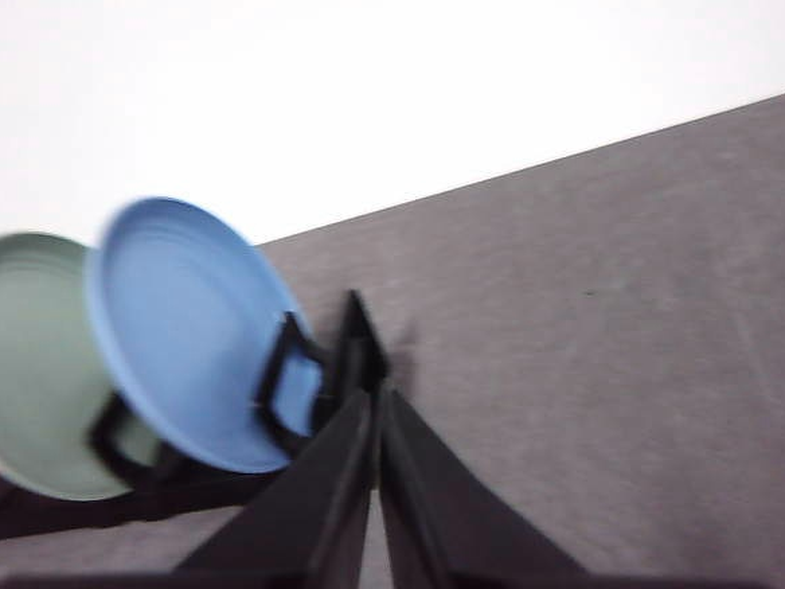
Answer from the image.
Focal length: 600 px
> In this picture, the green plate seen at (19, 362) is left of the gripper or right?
left
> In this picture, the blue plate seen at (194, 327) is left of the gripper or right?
left
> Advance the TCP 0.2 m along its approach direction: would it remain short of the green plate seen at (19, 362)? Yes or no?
yes
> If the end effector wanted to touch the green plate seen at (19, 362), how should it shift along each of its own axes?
left 9.3 in; down 5.4 in; forward 10.0 in
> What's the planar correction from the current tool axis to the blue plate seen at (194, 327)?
left 4.8 in; down 4.6 in
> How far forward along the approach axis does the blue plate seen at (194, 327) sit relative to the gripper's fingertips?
10.4 in
